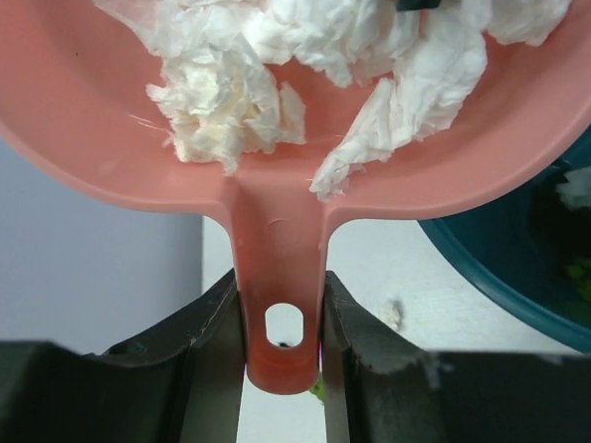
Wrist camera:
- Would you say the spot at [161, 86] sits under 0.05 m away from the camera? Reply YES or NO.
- NO
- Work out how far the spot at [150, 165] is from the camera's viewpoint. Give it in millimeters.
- 106 mm
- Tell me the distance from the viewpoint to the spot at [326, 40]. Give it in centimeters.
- 9.1 cm
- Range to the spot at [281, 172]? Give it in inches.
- 4.1 in
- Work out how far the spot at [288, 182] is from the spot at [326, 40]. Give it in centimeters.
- 3.5 cm
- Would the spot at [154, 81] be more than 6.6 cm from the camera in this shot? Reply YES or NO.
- YES
